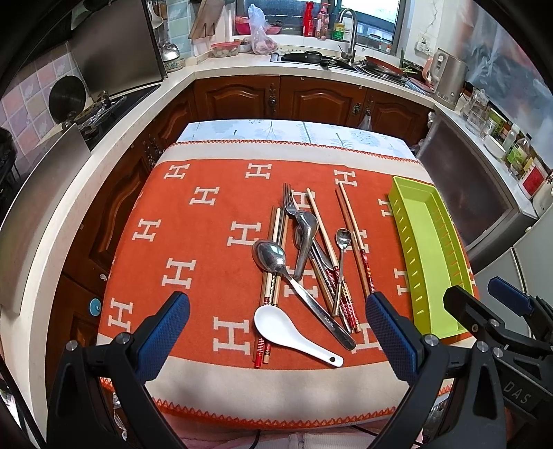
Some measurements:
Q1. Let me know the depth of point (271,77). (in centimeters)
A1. 66.4 centimeters

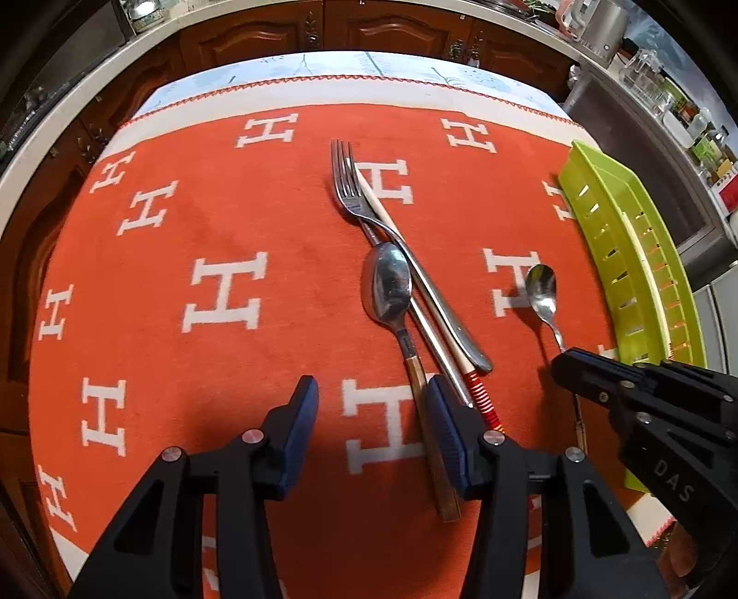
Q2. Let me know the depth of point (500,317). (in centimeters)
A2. 14.9 centimeters

